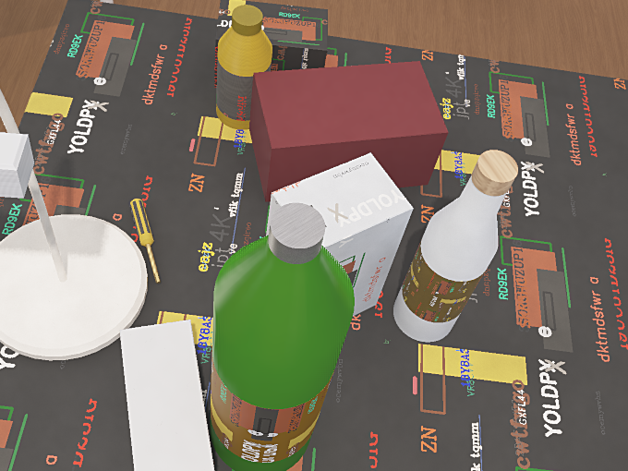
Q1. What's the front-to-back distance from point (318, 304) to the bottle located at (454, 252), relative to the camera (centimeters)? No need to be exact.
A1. 17

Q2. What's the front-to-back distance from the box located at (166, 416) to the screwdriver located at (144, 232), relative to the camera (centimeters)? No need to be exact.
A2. 16

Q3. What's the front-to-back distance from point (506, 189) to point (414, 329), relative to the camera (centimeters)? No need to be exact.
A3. 16

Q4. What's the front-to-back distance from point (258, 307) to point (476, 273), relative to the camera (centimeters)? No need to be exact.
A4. 19

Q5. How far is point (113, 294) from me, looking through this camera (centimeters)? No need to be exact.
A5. 71

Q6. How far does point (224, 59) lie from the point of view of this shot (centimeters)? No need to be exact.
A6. 79

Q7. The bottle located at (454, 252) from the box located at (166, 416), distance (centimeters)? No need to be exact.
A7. 26

